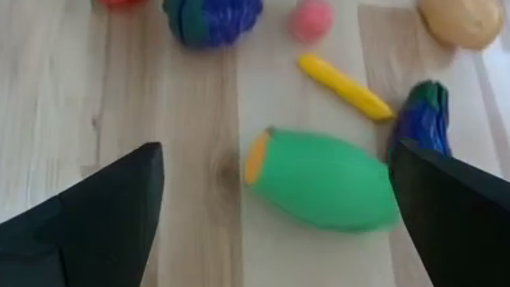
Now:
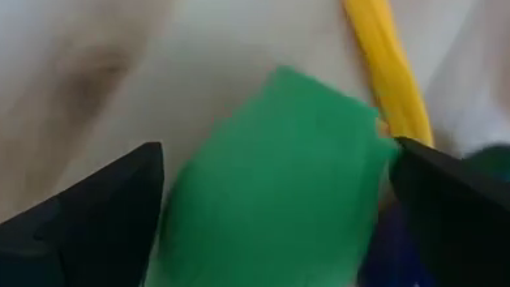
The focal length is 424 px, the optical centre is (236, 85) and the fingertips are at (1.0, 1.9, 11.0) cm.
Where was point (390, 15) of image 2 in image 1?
[328, 63]
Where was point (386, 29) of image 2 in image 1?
[331, 70]
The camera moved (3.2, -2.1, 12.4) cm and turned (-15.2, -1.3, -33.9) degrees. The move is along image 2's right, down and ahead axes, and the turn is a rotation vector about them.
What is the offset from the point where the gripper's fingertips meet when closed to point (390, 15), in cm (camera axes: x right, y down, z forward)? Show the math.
In image 1: (328, 63)
Lens distortion: small, but the shift is too small to rely on once the turn is undone
Depth ≈ 13.3 cm
Right of the camera = (x − centre x) × depth / focal length = (390 − 236) × 13.3 / 424 = 4.8 cm
Down from the camera = (y − centre y) × depth / focal length = (15 − 85) × 13.3 / 424 = -2.2 cm
From the fingertips = (right, down, depth) − fingertips = (4.8, -2.2, 13.3) − (1.0, 1.9, 11.0) = (3.8, -4.1, 2.3) cm
Between the fingers? no
